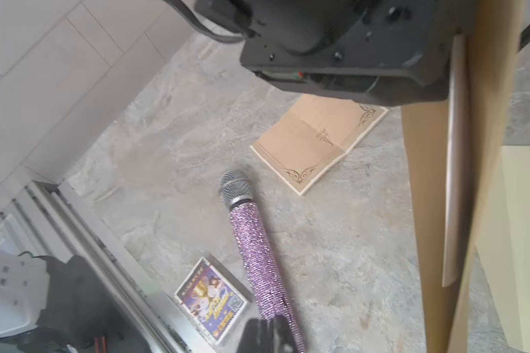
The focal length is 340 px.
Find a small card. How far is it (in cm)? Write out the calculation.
Pixel: (211, 300)
Edges: (186, 278), (233, 325)
Apparent size = √((233 - 186)² + (325 - 278)²) = 66 px
Actual size ≈ 8.5 cm
Distance = focal length × actual size / apparent size = 340 × 8.5 / 66 = 43.8 cm
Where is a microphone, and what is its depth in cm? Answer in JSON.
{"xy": [261, 267], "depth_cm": 42.0}
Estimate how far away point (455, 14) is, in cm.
10.1
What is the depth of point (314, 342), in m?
0.40
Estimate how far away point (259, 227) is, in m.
0.45
